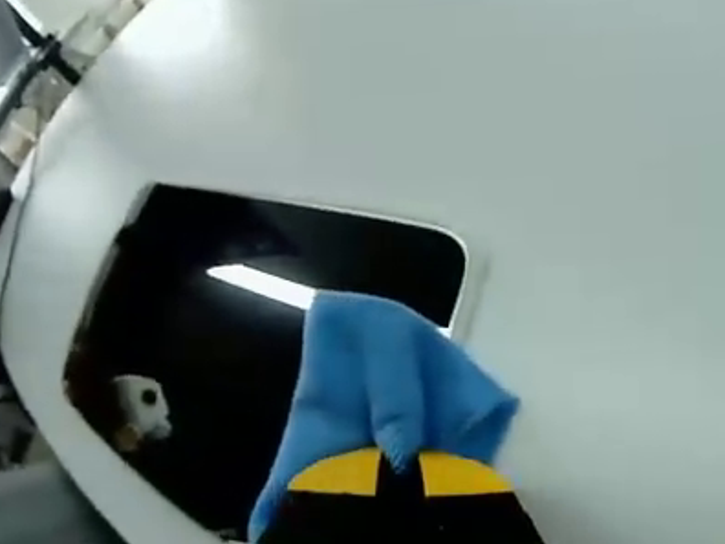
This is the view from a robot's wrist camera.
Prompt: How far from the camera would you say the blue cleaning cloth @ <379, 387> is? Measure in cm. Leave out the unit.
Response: 11.5

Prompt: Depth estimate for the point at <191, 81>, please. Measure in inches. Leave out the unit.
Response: 11.6

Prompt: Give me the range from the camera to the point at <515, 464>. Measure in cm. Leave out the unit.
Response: 11.7

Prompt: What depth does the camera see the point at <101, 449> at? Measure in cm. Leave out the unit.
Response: 17.6

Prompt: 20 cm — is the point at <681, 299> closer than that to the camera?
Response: Yep.

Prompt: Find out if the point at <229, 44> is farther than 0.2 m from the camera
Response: Yep.

